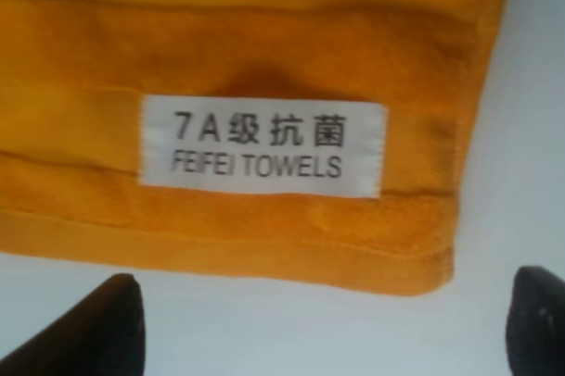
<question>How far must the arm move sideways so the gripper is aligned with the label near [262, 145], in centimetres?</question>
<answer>1.6 cm to the left</answer>
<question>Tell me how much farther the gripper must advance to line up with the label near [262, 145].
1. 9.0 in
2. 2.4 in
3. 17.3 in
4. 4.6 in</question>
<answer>2. 2.4 in</answer>
